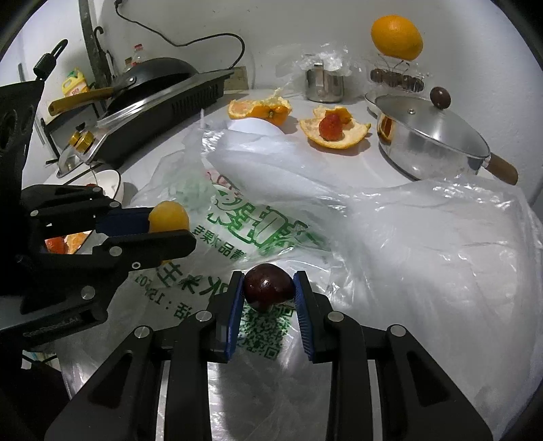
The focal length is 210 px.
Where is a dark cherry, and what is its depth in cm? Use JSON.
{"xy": [268, 287], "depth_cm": 10.5}
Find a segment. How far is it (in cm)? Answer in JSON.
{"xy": [169, 216], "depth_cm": 10.8}
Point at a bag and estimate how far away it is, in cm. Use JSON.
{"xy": [258, 224], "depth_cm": 17.8}
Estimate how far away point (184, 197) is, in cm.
18.9
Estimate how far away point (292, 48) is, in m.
0.39
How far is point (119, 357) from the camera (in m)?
0.05
